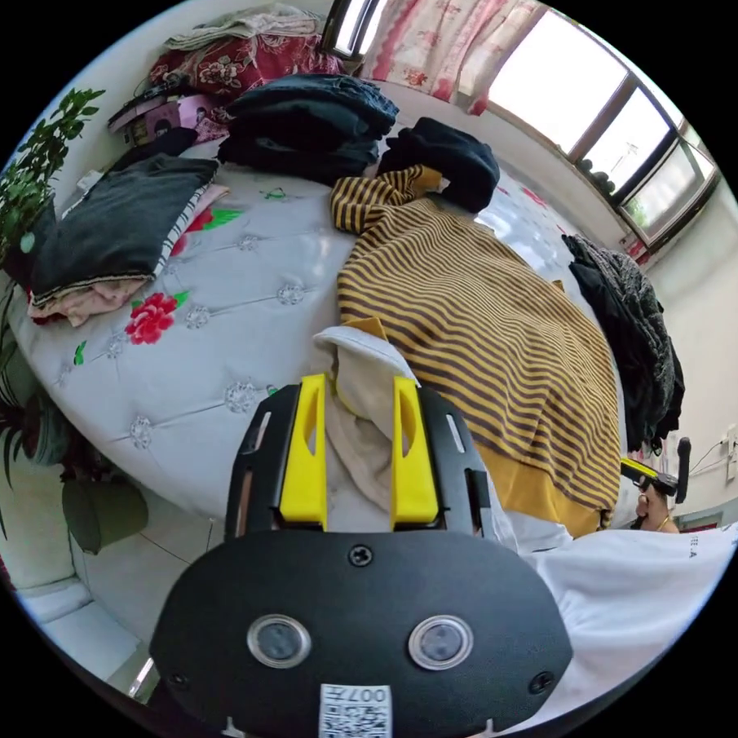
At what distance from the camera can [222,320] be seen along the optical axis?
243mm

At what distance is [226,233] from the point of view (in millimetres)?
296

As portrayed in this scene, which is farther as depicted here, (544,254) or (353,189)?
(544,254)

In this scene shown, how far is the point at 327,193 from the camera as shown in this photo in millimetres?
401

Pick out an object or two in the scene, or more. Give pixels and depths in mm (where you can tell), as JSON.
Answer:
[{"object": "white flowered bed", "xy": [216, 338], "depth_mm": 232}, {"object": "plant", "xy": [20, 200]}]

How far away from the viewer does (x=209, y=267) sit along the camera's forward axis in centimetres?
26.6

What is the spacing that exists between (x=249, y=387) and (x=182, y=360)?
0.308 feet

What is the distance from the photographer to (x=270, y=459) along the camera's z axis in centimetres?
7.4

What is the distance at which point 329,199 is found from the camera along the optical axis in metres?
0.393

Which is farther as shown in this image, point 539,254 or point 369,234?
point 539,254

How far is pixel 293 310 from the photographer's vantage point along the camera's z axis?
0.274 metres

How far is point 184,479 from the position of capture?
167 mm

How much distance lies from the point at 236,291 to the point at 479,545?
33.3 cm

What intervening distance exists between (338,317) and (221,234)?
0.841ft

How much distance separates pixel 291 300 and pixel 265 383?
11.5 centimetres

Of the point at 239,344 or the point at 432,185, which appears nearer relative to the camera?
the point at 239,344

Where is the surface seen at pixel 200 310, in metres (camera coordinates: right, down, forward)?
(-0.213, -0.076, 0.240)

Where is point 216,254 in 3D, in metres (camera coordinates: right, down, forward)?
(-0.229, -0.174, 0.277)
